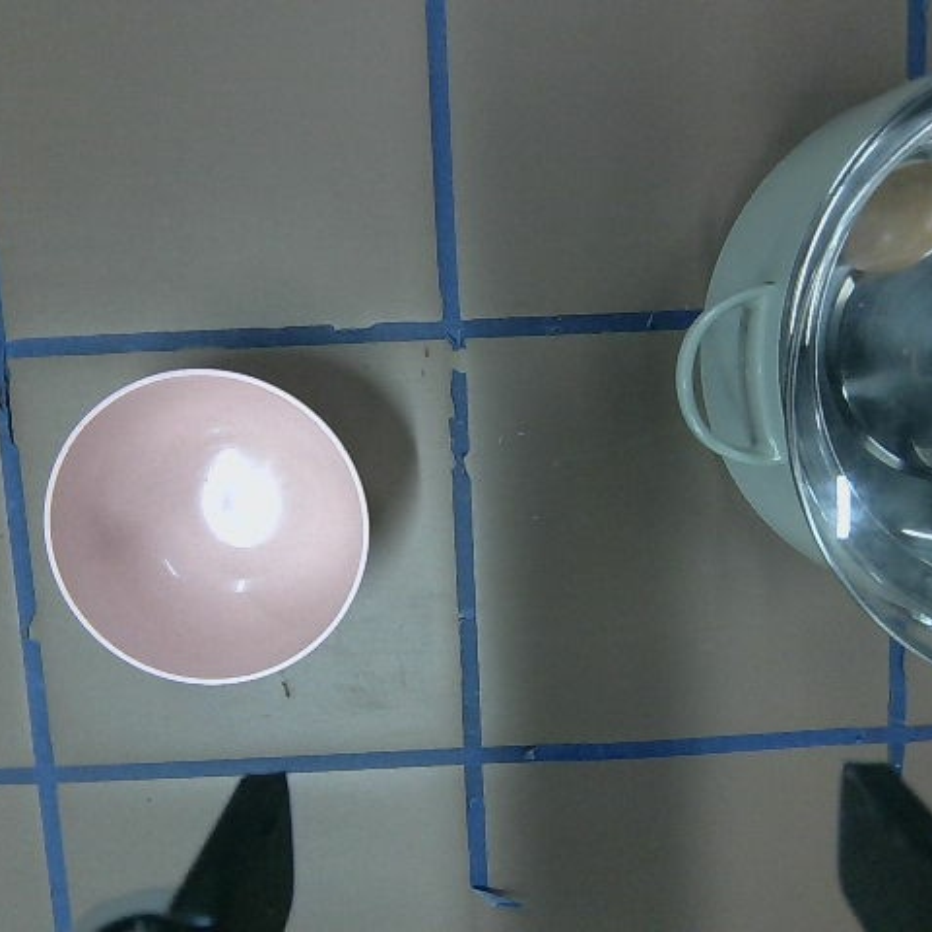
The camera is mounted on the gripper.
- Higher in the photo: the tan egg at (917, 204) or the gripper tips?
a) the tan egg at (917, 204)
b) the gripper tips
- a
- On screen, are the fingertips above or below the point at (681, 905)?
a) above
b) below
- a
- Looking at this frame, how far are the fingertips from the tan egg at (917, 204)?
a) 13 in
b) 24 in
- a
